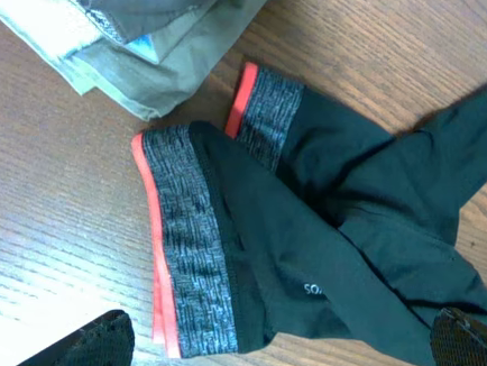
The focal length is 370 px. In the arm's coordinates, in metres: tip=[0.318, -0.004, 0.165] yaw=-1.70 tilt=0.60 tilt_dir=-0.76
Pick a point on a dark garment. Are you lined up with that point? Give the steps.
Dark garment: at (305, 209)
Where the gripper would land if lowered vertically: (197, 257)
Error right in the image ≈ 0.065 m
Error up in the image ≈ 0.031 m
Image right, in the arm's axes = (cos(yaw), sin(yaw)) = (cos(-1.70), sin(-1.70)) = (-0.129, -0.992)
Image up, in the arm's axes = (-sin(yaw), cos(yaw)) = (0.992, -0.129)
Move = error right * image right + error up * image up = 0.065 * (-0.129, -0.992) + 0.031 * (0.992, -0.129) = (0.022, -0.068) m
Target = tip + move = (0.318, -0.004) + (0.022, -0.068) = (0.340, -0.072) m
Length of the move = sqrt(0.022^2 + (-0.068)^2) = 0.071 m
Lined up (within 0.02 m)? 0.071 >= 0.02, so no
